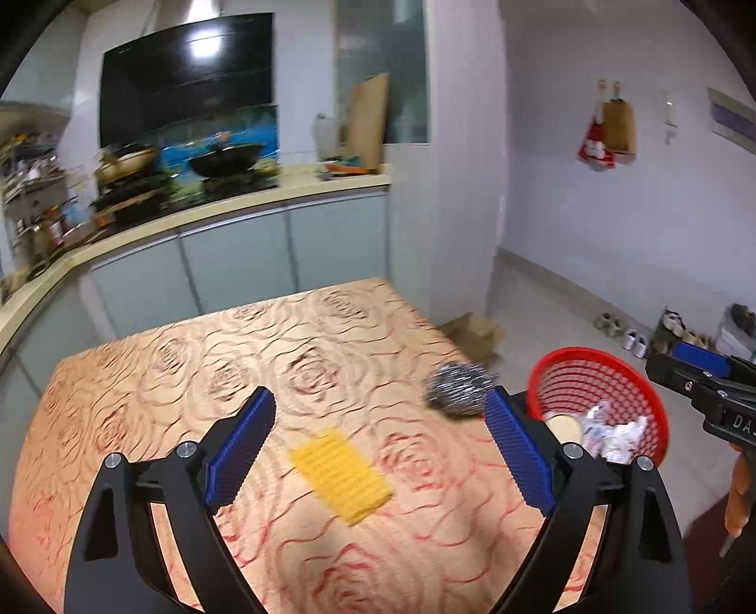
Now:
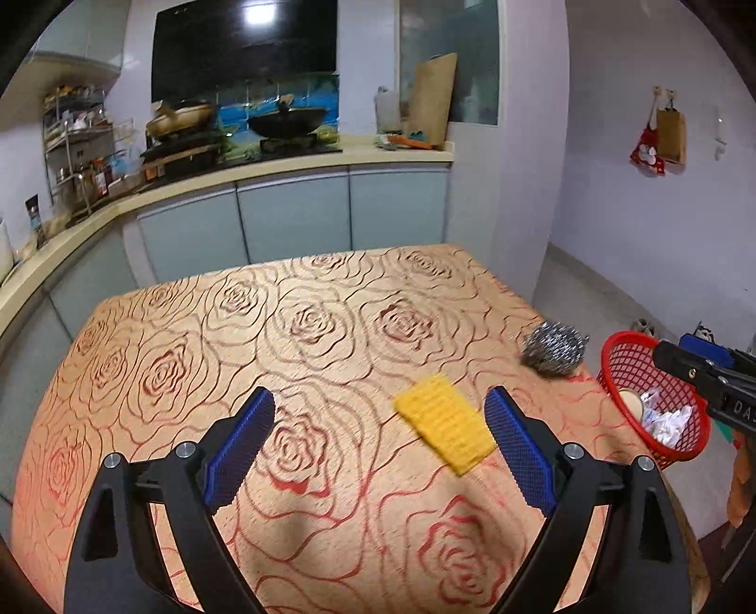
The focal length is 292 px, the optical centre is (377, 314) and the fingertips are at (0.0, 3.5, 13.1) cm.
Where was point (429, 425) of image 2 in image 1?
[321, 478]
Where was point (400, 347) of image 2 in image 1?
[304, 399]
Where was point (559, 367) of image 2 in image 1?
[463, 410]
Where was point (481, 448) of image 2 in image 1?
[370, 500]
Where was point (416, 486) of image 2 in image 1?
[309, 534]
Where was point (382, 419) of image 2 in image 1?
[282, 472]
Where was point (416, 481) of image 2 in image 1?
[310, 529]
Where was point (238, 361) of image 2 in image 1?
[167, 420]
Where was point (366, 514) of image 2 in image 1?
[268, 557]
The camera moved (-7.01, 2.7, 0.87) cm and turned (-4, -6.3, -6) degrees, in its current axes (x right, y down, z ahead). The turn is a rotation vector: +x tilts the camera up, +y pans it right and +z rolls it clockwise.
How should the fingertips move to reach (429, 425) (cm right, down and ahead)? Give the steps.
In image 1: (321, 478)
Lens distortion: too large to triangulate
Depth by eye ≈ 19.1 cm
Right of the camera ≈ 3.6 cm
Down from the camera ≈ 7.8 cm
Offset = (right, down, depth) - fingertips = (3.6, 7.8, 19.1) - (0.0, 3.5, 13.1) = (3.6, 4.3, 6.0) cm
Between the fingers? no
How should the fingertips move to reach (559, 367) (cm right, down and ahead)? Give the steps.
In image 1: (463, 410)
Lens distortion: too large to triangulate
Depth by eye ≈ 22.1 cm
Right of the camera ≈ 16.2 cm
Down from the camera ≈ 4.7 cm
Offset = (right, down, depth) - fingertips = (16.2, 4.7, 22.1) - (0.0, 3.5, 13.1) = (16.2, 1.2, 9.0) cm
Between the fingers? no
